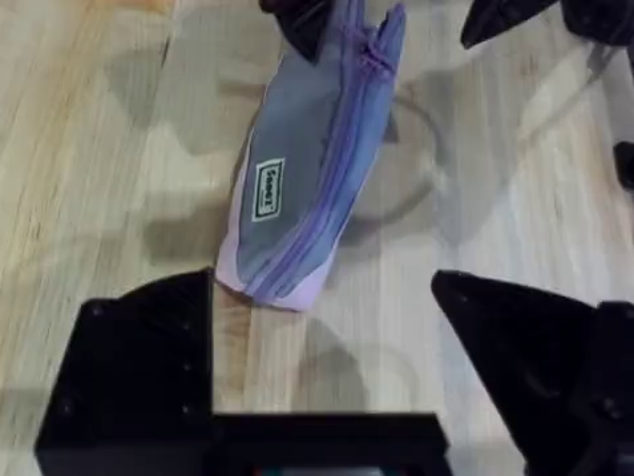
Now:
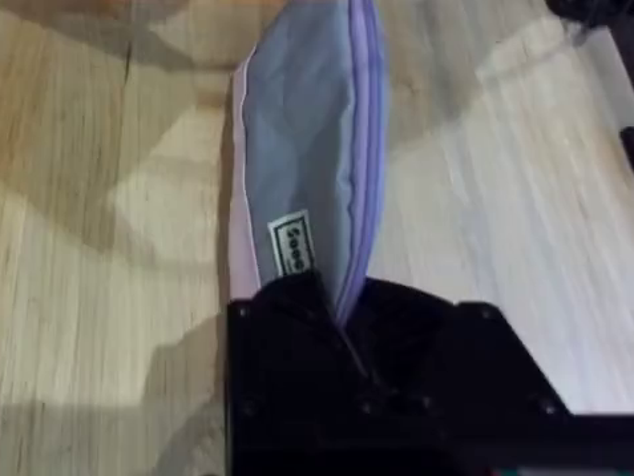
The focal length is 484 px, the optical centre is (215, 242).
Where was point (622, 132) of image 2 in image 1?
[616, 146]
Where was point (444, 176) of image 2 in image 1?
[427, 168]
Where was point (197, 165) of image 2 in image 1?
[210, 138]
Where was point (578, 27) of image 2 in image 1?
[594, 45]
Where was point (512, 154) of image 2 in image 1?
[497, 156]
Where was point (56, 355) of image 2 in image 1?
[82, 267]
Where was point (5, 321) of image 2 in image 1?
[49, 237]
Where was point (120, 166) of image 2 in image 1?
[148, 133]
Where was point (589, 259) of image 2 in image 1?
[554, 254]
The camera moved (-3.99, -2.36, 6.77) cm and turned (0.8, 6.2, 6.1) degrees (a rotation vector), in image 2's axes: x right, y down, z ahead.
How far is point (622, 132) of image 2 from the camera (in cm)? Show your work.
Match in image 1: (616, 146)
Lens distortion: small
Corrected for the turn = (616, 146) rotated by (-0.8, -6.2, -6.1) degrees = (523, 124)
Shift in x = 523 - 622 = -99 px
Pixels from centre = 523 - 215 = 308 px
Depth = (focal length * move right - pixels from centre * move ahead) / shift = (484 * (-3.99) - 308 * 6.77) / (-99) = (-1931.16 - 2085.16) / (-99) = -4016.32 / (-99) = 40.6 cm
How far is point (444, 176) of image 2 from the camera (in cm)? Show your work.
Match in image 1: (427, 168)
Lens distortion: small
Corrected for the turn = (427, 168) rotated by (-0.8, -6.2, -6.1) degrees = (359, 159)
Shift in x = 359 - 444 = -85 px
Pixels from centre = 359 - 215 = 144 px
Depth = (focal length * move right - pixels from centre * move ahead) / shift = (484 * (-3.99) - 144 * 6.77) / (-85) = (-1931.16 - 974.88) / (-85) = -2906.04 / (-85) = 34.2 cm
